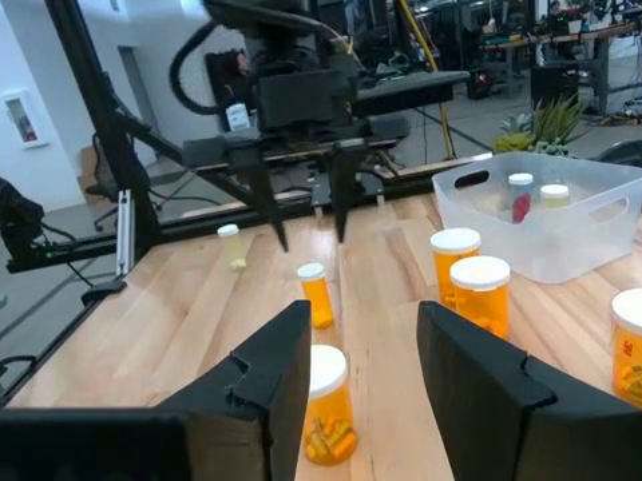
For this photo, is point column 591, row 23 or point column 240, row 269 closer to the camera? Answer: point column 240, row 269
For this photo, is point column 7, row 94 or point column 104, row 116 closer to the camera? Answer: point column 104, row 116
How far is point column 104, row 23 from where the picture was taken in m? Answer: 4.00 m
